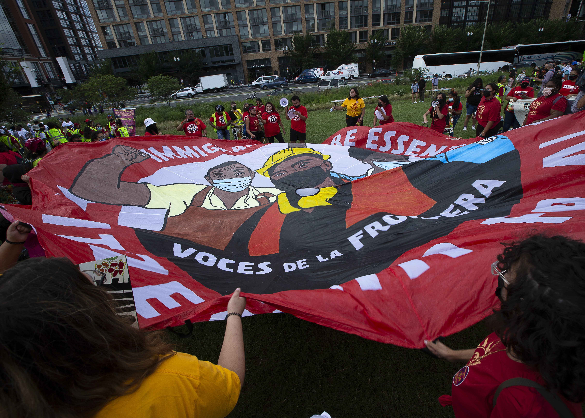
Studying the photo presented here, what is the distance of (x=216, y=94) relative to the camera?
123 feet

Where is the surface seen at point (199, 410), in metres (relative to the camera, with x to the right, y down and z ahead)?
(-0.36, 0.77, 1.05)

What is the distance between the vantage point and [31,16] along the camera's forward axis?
60.1 m

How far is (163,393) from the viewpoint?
981mm

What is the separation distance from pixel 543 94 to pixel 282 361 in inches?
288

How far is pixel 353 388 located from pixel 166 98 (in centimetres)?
3008

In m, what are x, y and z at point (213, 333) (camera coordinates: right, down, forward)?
(-0.95, 1.51, 3.32)

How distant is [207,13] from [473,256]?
5849cm

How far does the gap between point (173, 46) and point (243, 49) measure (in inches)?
467

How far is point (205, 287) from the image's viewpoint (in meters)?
2.58

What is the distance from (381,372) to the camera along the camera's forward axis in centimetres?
272

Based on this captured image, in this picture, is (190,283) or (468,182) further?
(468,182)

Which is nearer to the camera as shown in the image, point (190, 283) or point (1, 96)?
point (190, 283)

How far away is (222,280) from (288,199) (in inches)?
69.9

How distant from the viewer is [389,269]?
229 cm

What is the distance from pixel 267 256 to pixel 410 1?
196ft

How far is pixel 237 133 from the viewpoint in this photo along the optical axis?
10742mm

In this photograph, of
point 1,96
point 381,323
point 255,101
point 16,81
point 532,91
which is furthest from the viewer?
point 16,81

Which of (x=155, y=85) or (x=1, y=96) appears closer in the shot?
(x=1, y=96)

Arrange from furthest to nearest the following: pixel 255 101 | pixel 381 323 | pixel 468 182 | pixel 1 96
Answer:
pixel 255 101, pixel 1 96, pixel 468 182, pixel 381 323

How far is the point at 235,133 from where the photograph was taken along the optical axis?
10758mm

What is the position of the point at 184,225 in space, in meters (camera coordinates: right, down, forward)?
(-1.39, 0.21, 3.51)

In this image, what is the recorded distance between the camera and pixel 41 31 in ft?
220
